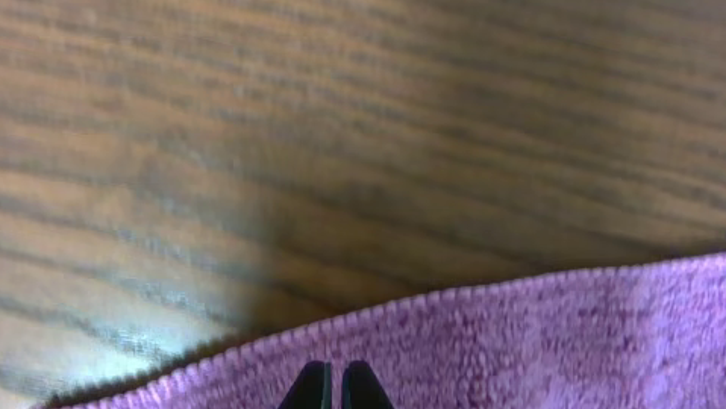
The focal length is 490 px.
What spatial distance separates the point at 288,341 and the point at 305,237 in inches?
0.93

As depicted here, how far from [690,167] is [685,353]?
4.3cm

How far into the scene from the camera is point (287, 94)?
11.2 cm

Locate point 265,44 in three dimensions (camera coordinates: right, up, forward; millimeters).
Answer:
(-22, 37, 112)

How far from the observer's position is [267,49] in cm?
11.2

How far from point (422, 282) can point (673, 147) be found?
0.223 ft

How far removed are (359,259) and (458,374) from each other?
3.3cm

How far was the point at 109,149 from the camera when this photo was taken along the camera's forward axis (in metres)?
0.11

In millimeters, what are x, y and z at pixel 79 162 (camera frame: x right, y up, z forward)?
(-64, 9, 107)

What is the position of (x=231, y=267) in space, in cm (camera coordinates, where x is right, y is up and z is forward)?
(-3.0, -1.4, 10.9)

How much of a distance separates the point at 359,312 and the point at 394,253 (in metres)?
0.01

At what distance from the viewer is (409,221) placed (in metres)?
0.11

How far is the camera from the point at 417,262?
0.11 meters

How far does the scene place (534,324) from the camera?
111mm

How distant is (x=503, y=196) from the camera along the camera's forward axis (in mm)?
116

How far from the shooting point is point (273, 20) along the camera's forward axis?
0.11 m

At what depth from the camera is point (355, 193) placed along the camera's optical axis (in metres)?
0.11

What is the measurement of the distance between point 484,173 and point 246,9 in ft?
0.22
